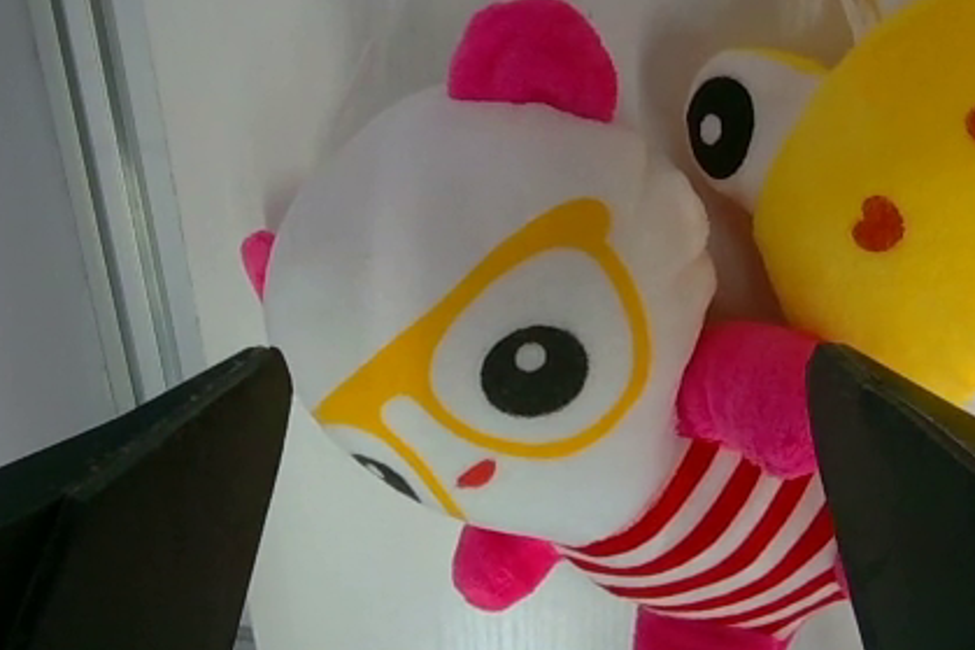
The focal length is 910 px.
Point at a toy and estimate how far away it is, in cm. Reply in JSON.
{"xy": [482, 285], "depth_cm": 18.2}
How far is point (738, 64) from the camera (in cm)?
21.0
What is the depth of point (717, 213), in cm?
22.7
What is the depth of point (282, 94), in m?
0.270
